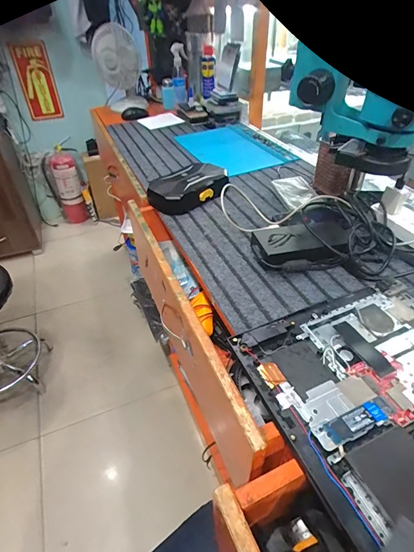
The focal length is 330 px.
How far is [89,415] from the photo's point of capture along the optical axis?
1.19 metres

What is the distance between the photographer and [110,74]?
128.2 cm

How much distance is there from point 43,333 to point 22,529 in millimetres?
730

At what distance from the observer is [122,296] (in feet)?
5.07

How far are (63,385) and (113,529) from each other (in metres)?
0.52

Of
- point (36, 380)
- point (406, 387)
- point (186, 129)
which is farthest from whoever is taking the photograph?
point (36, 380)

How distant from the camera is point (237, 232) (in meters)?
0.66

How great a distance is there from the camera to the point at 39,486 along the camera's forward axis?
1.04 m

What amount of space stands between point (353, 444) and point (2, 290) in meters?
1.07

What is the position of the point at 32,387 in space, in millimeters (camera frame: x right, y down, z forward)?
(-664, 422, 1261)

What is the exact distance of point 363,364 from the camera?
0.41 m

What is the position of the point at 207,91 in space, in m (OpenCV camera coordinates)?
(0.003, -0.701, 1.261)

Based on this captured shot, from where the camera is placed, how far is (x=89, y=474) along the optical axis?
108.0cm

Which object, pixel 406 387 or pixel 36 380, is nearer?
pixel 406 387

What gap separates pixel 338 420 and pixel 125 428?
1.01m

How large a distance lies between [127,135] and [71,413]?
997mm

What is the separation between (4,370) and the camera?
1261mm

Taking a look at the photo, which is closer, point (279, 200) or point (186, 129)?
point (279, 200)

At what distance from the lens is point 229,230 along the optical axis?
665 millimetres

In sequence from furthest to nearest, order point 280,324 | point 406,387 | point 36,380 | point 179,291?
point 36,380 → point 179,291 → point 280,324 → point 406,387

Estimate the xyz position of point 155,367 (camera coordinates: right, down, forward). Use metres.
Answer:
(-0.201, 0.357, 1.299)

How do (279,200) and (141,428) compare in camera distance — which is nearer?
(279,200)

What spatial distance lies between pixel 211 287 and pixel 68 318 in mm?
1205
